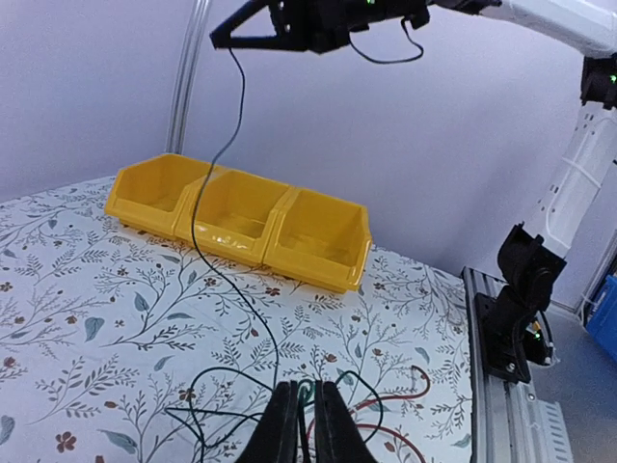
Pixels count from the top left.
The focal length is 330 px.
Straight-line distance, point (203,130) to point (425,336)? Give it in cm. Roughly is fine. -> roughly 66 centimetres
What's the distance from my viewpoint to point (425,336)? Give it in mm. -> roughly 372 millimetres
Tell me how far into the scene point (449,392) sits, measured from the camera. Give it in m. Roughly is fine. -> roughly 0.29 metres
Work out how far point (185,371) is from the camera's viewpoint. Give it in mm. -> roughly 246 millimetres
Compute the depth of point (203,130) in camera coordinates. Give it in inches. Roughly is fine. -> roughly 29 inches
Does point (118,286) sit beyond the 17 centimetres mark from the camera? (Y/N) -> Y
